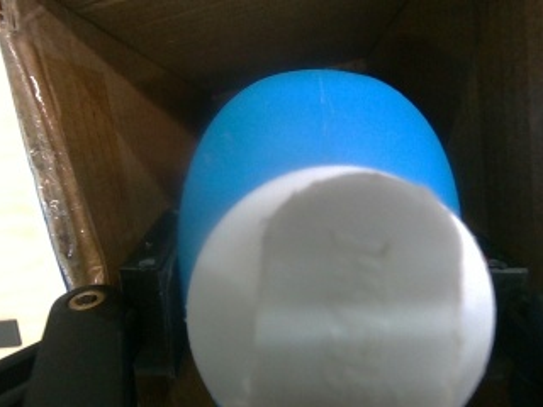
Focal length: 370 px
(1) Which object lies further away from the lens, the spot at pixel [26, 224] or the spot at pixel [530, 231]?
Solution: the spot at pixel [26, 224]
(2) How far from the spot at pixel [17, 217] is the spot at pixel [530, 231]? No need to be exact.
Solution: about 295 mm
(3) Let me know how far beyond the spot at pixel [104, 85] the spot at pixel [17, 217] sits along the viewing direction. No need to be exact.
Solution: about 167 mm
(4) distance from the spot at pixel [467, 51] to the spot at pixel [469, 136]? No need to be exact.
Solution: about 21 mm
(5) Please report the distance between the lens and the spot at pixel [509, 195]. No need to be exact.
Solution: about 84 mm
(6) what is distance of the spot at pixel [469, 136] to the camera
No need to be exact.
Solution: about 92 mm
(7) What depth does the camera see the spot at pixel [467, 51] at? No need to be exact.
Solution: about 91 mm
